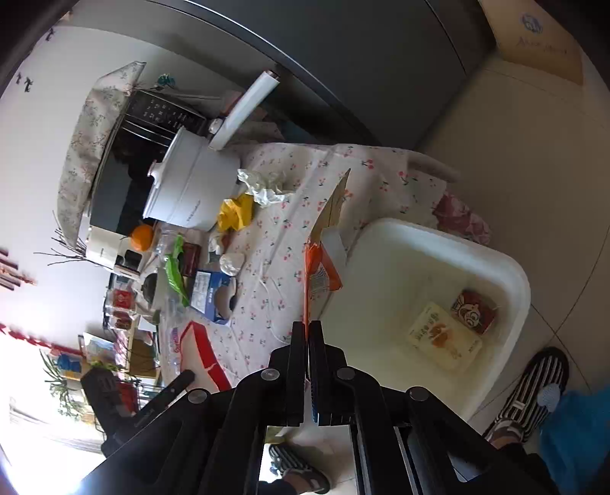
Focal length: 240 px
From this vantage point, how far off is the spot at (157, 350)?
721 mm
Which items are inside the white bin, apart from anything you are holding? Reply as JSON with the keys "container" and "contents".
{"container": "white bin", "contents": ["pale yellow packet", "dark red packet"]}
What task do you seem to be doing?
I seem to be moving packaged items into a white bin with my gripper.
I want the one farther from the camera, the spot at (198, 337) or the pale yellow packet at pixel (444, 340).
The pale yellow packet at pixel (444, 340)
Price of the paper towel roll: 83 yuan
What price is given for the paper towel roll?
The price given for the paper towel roll is 83 yuan.
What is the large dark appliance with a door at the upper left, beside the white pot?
A microwave oven
What is the depth value of the small red packet at pixel (474, 312)?
335 mm
